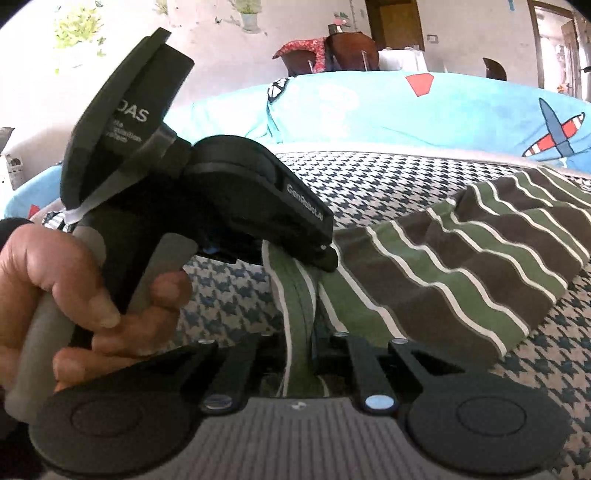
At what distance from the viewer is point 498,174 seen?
311 millimetres

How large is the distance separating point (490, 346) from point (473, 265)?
69mm

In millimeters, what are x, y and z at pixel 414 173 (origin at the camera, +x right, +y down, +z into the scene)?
(165, -117, 348)

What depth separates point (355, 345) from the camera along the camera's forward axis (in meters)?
0.089

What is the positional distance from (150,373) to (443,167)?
1.383ft

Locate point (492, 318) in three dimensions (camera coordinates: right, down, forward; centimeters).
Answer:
(12.4, 3.9, 13.9)

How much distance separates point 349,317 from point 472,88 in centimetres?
50.5

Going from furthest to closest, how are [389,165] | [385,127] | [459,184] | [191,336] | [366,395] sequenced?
1. [385,127]
2. [389,165]
3. [459,184]
4. [191,336]
5. [366,395]

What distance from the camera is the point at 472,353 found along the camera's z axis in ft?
0.414

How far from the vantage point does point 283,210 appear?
114mm

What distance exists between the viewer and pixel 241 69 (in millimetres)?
1562

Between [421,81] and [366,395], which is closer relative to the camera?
[366,395]

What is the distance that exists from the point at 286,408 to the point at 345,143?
52.7 cm

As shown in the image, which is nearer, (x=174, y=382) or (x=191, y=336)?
(x=174, y=382)

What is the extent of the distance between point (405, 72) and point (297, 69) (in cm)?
154.0

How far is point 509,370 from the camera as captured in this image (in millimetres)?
110

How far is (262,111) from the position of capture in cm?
58.0

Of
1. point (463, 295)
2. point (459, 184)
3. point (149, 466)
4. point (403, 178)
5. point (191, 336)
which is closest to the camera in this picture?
point (149, 466)

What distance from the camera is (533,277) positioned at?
0.475 feet

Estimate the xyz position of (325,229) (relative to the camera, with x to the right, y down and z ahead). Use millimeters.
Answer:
(14, -14, 135)

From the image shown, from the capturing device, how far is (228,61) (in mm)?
1474

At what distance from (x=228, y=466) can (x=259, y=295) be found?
0.543 feet
